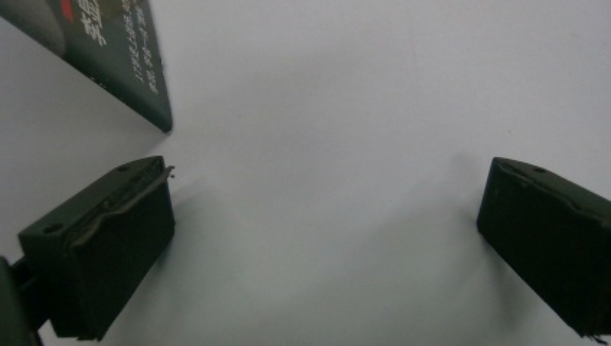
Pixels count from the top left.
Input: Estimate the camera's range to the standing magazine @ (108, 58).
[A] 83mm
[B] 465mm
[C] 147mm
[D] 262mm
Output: A
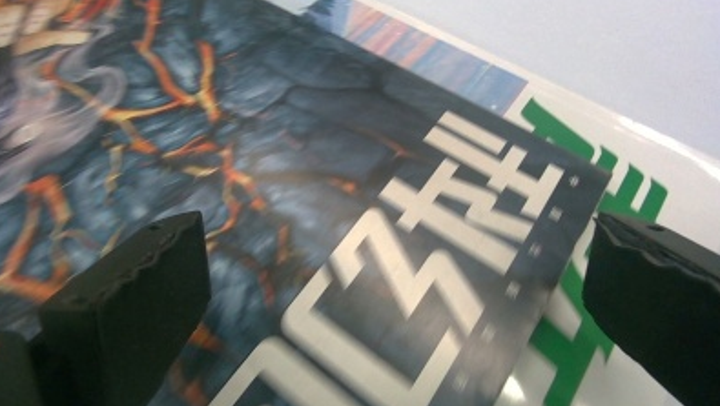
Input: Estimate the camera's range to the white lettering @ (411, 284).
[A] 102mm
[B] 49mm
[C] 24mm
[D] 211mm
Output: A
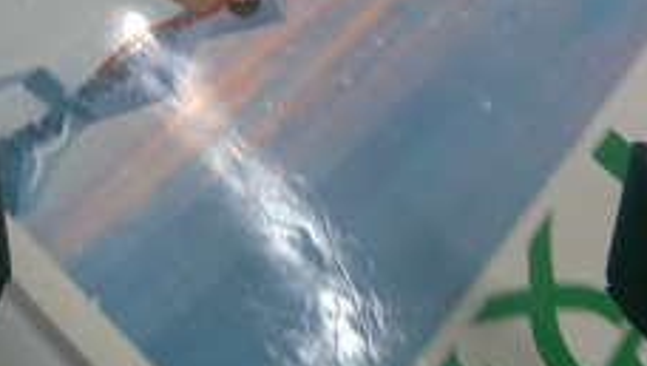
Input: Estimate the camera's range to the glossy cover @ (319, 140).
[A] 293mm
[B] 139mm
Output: B
